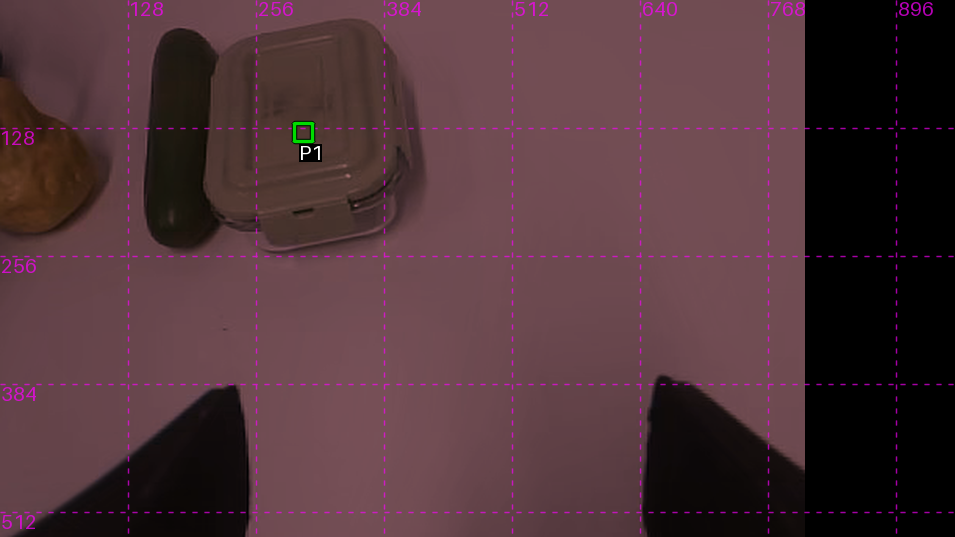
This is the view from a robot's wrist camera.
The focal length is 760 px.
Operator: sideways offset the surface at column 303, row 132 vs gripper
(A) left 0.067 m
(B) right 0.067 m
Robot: A
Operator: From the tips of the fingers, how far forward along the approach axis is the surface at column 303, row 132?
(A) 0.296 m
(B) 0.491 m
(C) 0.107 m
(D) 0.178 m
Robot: A
